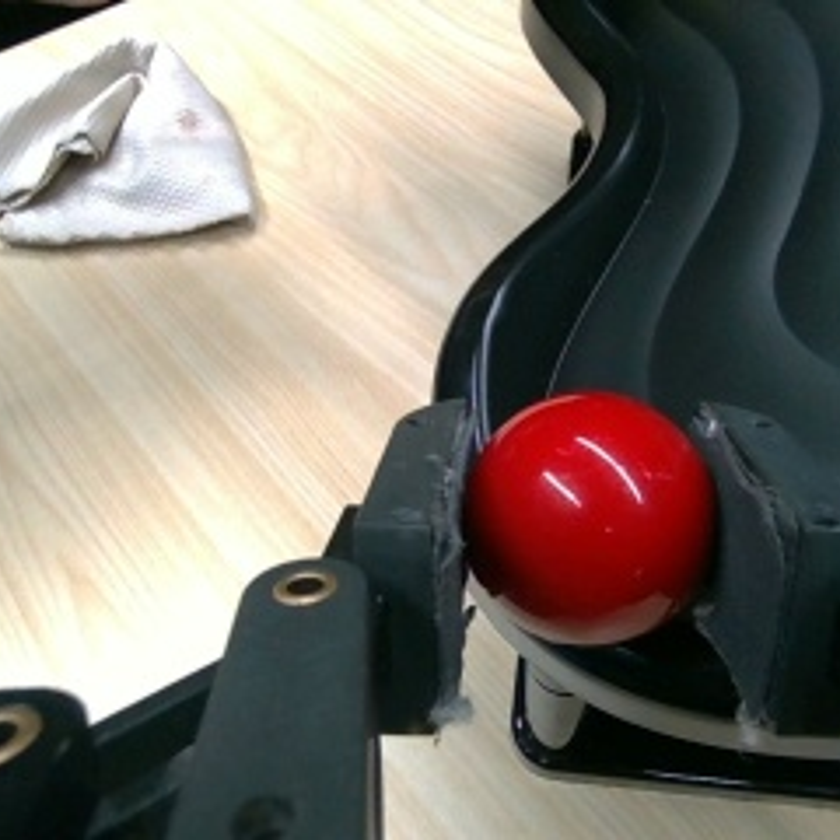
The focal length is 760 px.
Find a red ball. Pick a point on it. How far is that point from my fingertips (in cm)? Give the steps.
Where the fingertips would meet: at (577, 463), depth ~ 11.2 cm
Red ball: at (586, 488), depth ~ 8.7 cm
Ahead = object depth - fingertip depth = 8.7 - 11.2 = -2.5 cm
Right of the fingertips ~ -0.1 cm
Down from the fingertips ~ 0.1 cm
Total distance = sqrt(ahead**2 + right**2 + down**2) = sqrt((-2.5)**2 + (-0.1)**2 + 0.1**2) = 2.5 cm
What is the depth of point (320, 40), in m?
0.407
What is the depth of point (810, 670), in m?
0.077
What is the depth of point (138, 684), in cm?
22.0
